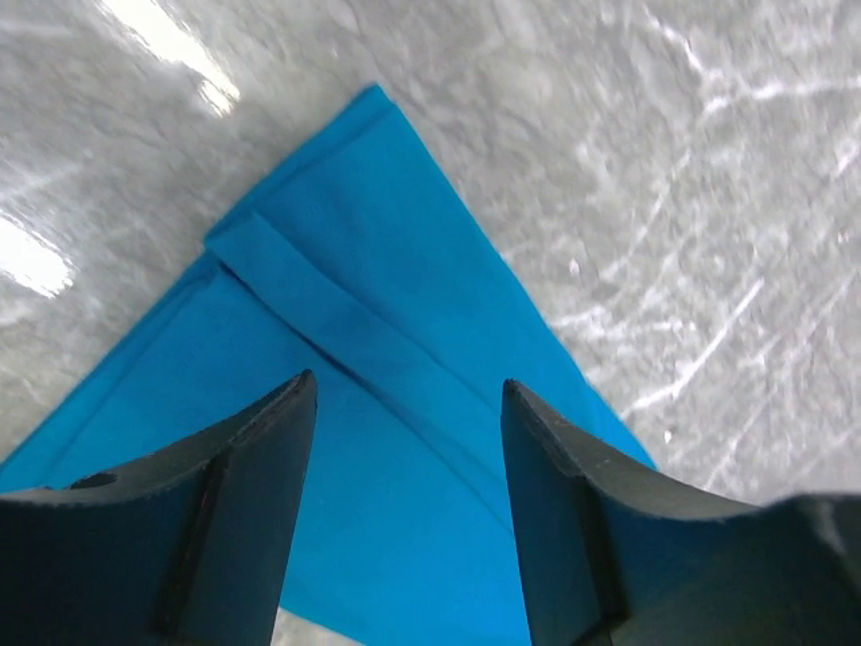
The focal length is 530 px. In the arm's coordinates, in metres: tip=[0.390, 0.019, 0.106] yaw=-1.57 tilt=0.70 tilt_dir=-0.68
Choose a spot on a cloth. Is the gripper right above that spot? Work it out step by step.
Cloth: pixel (351, 269)
Spot straight below the gripper: (317, 301)
Offset right in the image ≈ 0.015 m
Offset up in the image ≈ 0.012 m
Image right, in the arm's axes = (cos(yaw), sin(yaw)) = (cos(-1.57), sin(-1.57)) = (0.001, -1.000)
Image up, in the arm's axes = (-sin(yaw), cos(yaw)) = (1.000, 0.001)
Move = offset right * image right + offset up * image up = 0.015 * (0.001, -1.000) + 0.012 * (1.000, 0.001) = (0.012, -0.015) m
Target = tip + move = (0.390, 0.019) + (0.012, -0.015) = (0.402, 0.004) m
Distance to move = sqrt(0.012^2 + (-0.015)^2) = 0.019 m
Lined up (within 0.02 m)? 0.019 < 0.02, so yes
